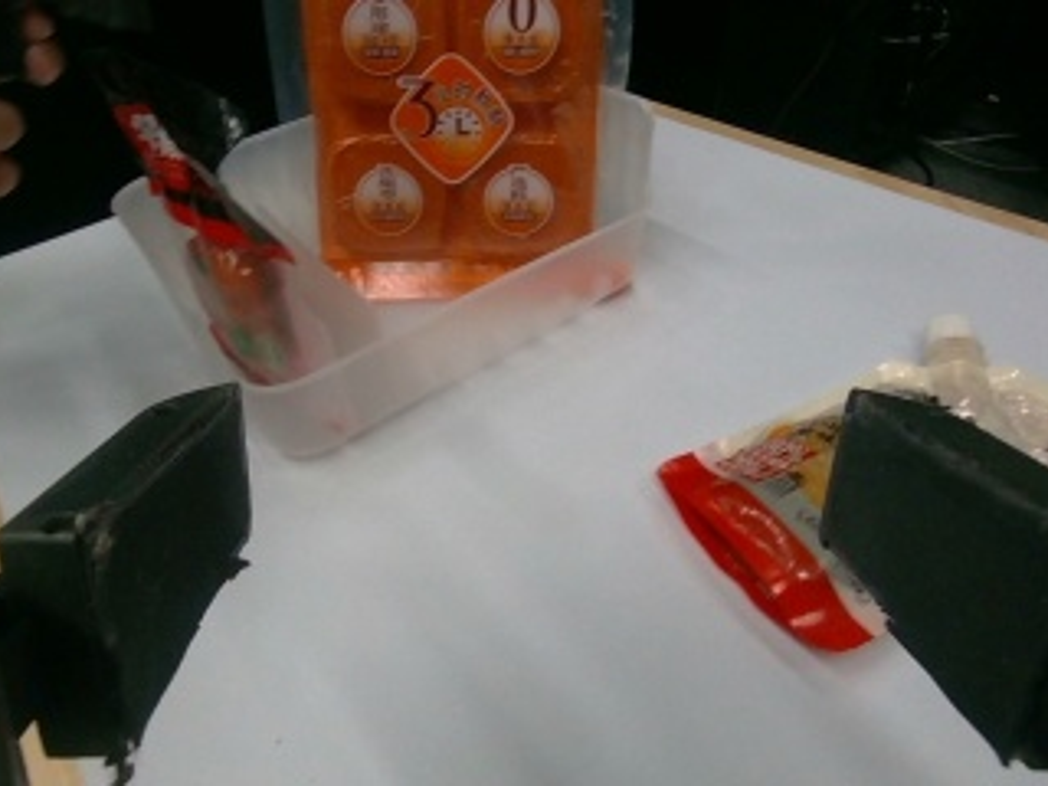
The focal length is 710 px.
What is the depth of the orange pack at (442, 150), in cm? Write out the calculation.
Physical span ~ 14.2 cm
Opposite edges: (319, 150), (594, 150)
Apparent span = 594 - 319 = 275 px
Distance from the camera = focal length * physical span / apparent span = 710 * 14.2 / 275 = 36.7 cm
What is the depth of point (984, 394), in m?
0.285
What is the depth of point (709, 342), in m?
0.346
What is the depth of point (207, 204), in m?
0.267
